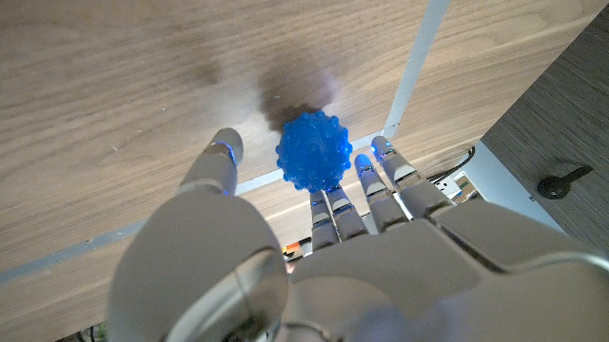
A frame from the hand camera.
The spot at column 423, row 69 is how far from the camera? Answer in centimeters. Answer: I'd say 16.7 cm.
